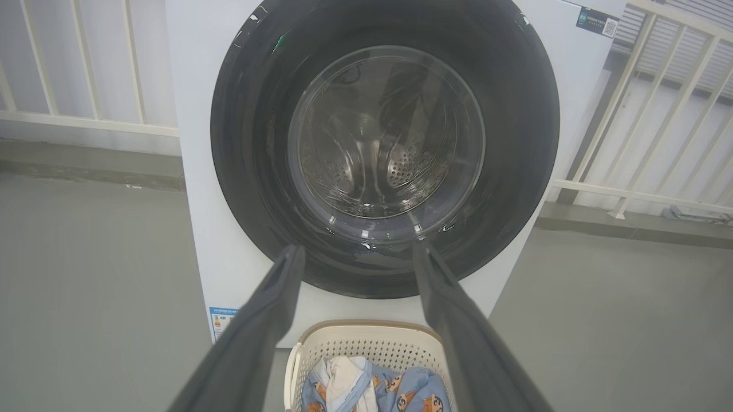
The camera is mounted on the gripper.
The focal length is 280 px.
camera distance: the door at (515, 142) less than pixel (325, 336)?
Yes.
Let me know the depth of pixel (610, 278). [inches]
Approx. 43.7 inches.
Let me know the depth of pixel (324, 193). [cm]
Approx. 47.6 centimetres.
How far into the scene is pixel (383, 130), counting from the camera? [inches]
Approx. 17.7 inches.
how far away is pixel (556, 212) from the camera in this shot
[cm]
Approx. 150.8 centimetres.
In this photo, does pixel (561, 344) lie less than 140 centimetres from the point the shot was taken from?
Yes.
